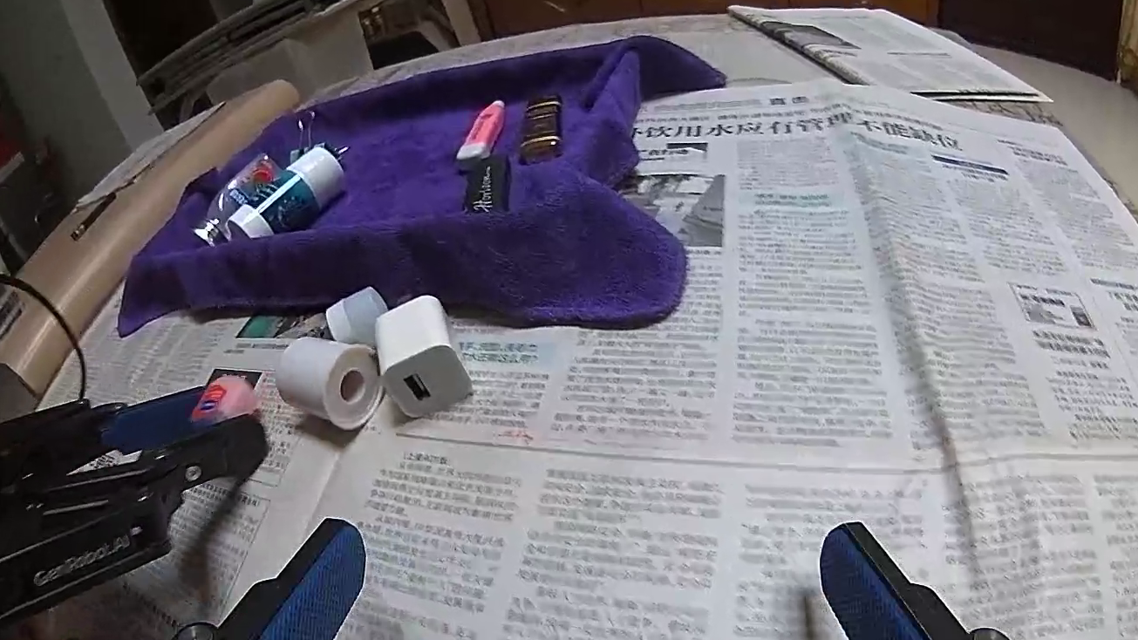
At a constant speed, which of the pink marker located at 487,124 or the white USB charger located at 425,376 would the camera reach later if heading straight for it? The pink marker.
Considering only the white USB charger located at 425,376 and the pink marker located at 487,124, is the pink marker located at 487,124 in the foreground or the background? The background.
